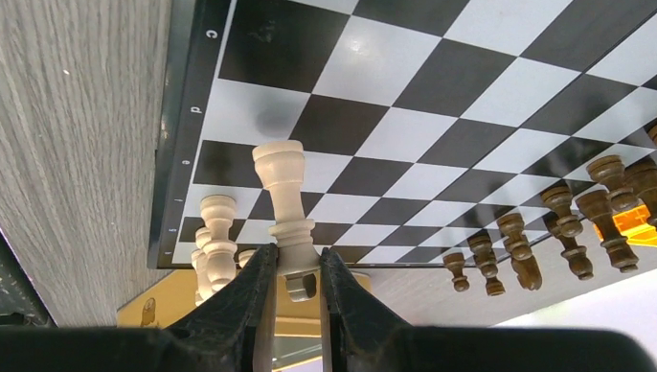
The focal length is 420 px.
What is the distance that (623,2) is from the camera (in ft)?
0.433

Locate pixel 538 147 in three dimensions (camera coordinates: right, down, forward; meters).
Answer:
(0.098, -0.018, 0.199)

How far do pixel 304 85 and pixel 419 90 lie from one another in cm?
4.2

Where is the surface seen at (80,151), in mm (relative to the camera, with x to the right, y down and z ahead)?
(-107, -15, 172)

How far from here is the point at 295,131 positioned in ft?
0.521

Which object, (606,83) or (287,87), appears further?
(606,83)

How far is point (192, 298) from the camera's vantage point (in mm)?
280

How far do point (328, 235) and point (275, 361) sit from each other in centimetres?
28.4

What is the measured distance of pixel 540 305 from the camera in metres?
0.672

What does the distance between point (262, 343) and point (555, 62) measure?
13.7 centimetres

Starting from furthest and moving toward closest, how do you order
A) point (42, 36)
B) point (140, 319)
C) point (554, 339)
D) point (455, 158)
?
point (140, 319)
point (455, 158)
point (42, 36)
point (554, 339)

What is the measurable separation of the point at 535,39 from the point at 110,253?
0.262 metres

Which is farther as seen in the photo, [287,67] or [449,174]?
[449,174]

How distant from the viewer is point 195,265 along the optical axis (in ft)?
0.695

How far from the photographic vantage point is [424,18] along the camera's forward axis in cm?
12.4

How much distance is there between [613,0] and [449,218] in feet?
0.480

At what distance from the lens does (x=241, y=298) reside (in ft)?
0.293

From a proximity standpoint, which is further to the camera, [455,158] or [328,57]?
[455,158]

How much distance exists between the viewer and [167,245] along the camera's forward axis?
8.98 inches

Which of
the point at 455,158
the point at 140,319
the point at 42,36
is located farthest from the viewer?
the point at 140,319

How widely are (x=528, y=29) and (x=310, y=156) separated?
0.089 m

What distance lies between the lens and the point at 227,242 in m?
0.181

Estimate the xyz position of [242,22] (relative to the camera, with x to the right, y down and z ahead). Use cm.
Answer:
(-2.4, -4.5, 11.4)
